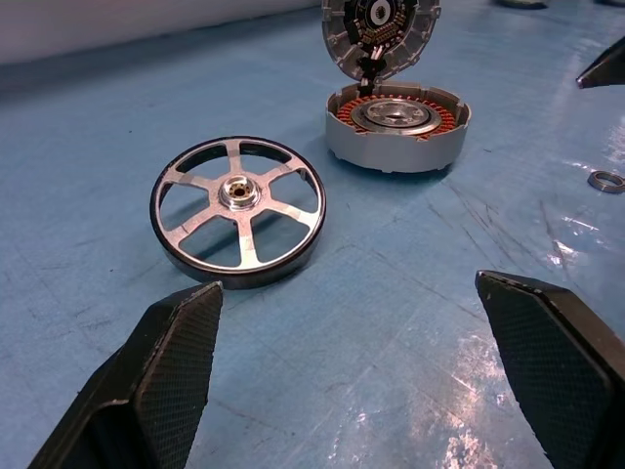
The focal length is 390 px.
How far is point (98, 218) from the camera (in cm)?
20.8
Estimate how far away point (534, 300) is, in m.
0.080
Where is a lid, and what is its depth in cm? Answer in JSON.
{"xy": [378, 36], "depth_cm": 25.9}
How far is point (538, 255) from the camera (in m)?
0.191
